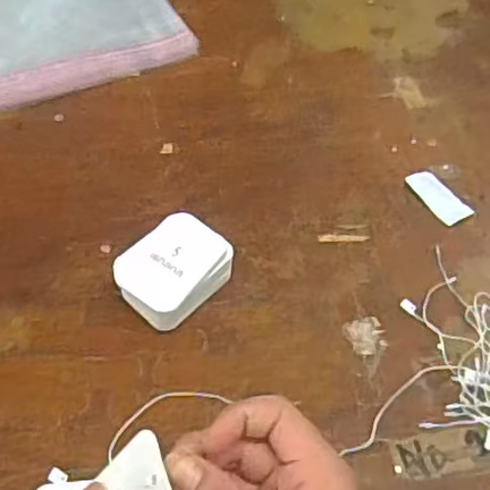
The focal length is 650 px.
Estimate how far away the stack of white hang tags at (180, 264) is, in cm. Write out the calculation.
Endpoints: (132, 308), (217, 232)
Physical size ≈ 7.9 cm
Size in pixels = √((217 − 132)² + (308 − 232)²) = 114 px
Distance = focal length × physical size / size in pixels = 650 × 7.9 / 114 = 45.0 cm
